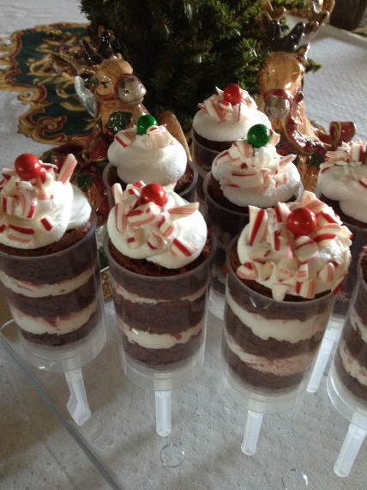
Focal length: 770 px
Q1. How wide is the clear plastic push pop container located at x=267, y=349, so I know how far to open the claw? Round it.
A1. Looks like 5 cm.

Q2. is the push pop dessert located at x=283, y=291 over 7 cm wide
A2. no

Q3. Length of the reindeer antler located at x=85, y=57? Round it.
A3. Approximately 4 cm.

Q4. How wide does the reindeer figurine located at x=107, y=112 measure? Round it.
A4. About 8 cm, judging by the image.

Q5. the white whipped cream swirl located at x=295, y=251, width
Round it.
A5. 5 cm, roughly.

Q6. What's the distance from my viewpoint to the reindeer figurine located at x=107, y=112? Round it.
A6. Its depth is about 50 cm.

